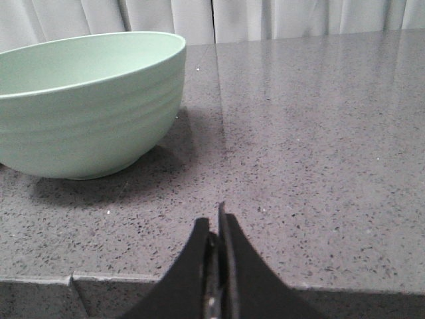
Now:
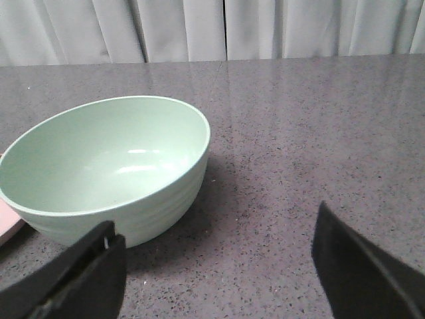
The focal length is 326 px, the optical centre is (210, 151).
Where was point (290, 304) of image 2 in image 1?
[283, 221]
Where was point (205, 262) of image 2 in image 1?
[182, 190]
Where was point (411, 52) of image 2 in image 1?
[403, 28]
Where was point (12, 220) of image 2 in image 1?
out of view
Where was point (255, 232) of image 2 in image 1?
[242, 164]
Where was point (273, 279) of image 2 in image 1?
[262, 201]
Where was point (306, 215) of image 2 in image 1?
[300, 147]
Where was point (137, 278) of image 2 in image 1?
[99, 208]
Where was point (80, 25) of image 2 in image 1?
[63, 11]
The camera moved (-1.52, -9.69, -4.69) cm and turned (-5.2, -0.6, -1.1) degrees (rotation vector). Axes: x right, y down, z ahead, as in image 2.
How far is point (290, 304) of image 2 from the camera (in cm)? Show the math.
In image 1: (283, 221)
Lens distortion: small
Corrected for the turn = (283, 221) rotated by (5.2, 0.6, 1.1) degrees = (284, 192)
Disparity in y = 192 - 304 = -112 px
Pixels from centre = 192 - 151 = 41 px
Depth = (focal length * move down - pixels from centre * move ahead) / disparity = (326 * (-9.69) - 41 * (-4.69)) / (-112) = (-3158.94 - (-192.29)) / (-112) = -2966.65 / (-112) = 26.5 cm
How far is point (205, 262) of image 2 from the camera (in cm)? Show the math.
In image 1: (182, 190)
Lens distortion: small
Corrected for the turn = (182, 190) rotated by (5.2, 0.6, 1.1) degrees = (185, 160)
Disparity in y = 160 - 262 = -102 px
Pixels from centre = 160 - 151 = 9 px
Depth = (focal length * move down - pixels from centre * move ahead) / disparity = (326 * (-9.69) - 9 * (-4.69)) / (-102) = (-3158.94 - (-42.21)) / (-102) = -3116.73 / (-102) = 30.6 cm
